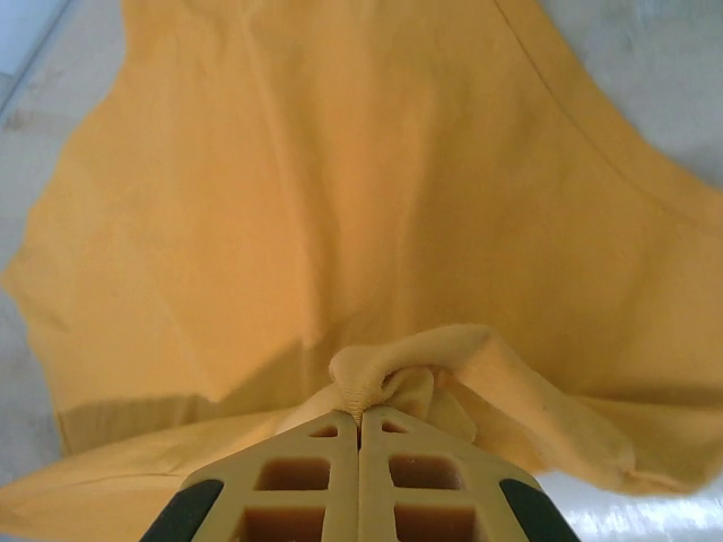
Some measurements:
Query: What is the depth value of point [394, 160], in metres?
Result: That's 0.254 m.
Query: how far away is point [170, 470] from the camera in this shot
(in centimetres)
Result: It's about 32.4 cm away.
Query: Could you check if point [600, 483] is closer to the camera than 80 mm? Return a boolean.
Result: False
